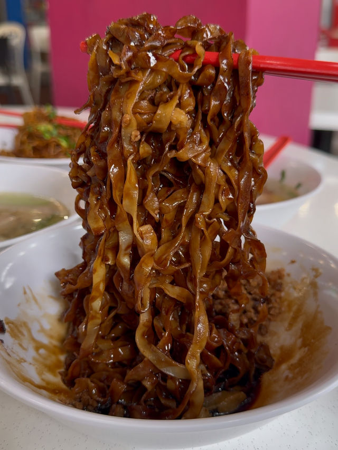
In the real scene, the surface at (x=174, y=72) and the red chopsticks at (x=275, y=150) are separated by twenty-nine centimetres, point to point.
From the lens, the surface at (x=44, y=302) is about forty-seven centimetres away.
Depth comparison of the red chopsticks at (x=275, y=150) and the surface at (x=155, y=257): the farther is the red chopsticks at (x=275, y=150).
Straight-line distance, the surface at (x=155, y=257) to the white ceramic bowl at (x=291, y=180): thirty-one centimetres.
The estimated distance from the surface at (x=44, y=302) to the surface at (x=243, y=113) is twenty centimetres.
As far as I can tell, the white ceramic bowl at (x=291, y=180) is sixty-nine centimetres from the camera.
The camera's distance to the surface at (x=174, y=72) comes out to forty centimetres.
